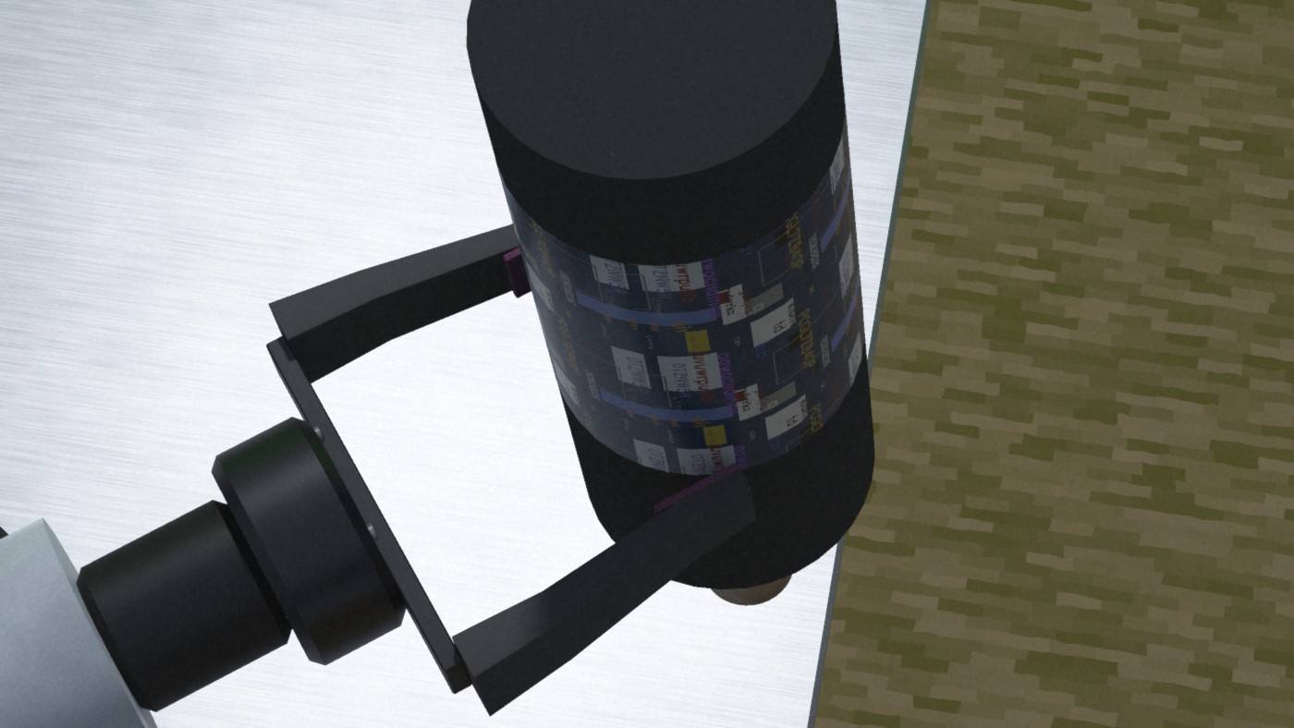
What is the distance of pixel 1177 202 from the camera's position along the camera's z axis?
7.540 feet

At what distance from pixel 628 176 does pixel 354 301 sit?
17.8cm

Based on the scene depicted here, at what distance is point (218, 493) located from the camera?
1.199 meters

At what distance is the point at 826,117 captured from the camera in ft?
2.430

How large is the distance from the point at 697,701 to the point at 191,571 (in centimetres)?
35.9

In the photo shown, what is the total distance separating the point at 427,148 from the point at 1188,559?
39.48 inches

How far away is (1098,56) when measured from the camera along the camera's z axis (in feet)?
7.769

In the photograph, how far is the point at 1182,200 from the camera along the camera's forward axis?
2.300m

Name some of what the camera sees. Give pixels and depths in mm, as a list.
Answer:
- bottle [691, 257]: 748 mm

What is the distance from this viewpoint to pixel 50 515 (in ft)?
3.917

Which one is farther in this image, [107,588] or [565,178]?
[107,588]

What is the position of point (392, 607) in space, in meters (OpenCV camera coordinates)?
(-0.068, 0.065, 0.838)

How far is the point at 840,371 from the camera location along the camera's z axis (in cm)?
84.4

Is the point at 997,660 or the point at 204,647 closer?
the point at 204,647

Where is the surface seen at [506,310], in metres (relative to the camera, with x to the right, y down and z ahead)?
(-0.056, -0.021, 1.242)

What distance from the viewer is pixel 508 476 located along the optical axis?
1.203m

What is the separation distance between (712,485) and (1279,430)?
4.676 feet
